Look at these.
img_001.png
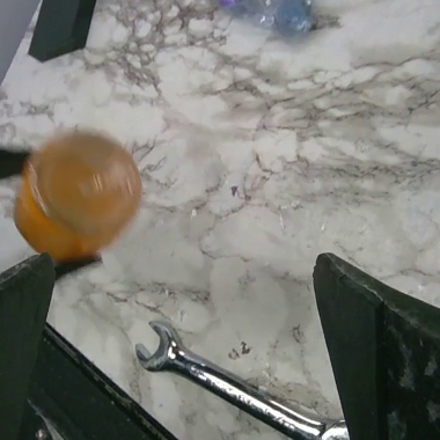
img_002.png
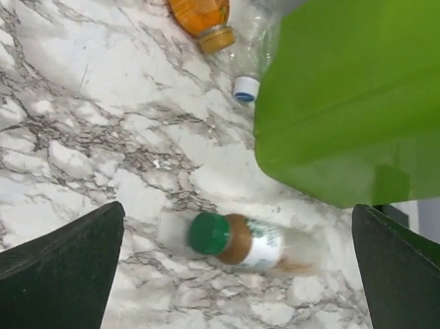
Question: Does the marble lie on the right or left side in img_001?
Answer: right

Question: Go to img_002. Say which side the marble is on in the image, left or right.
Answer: left

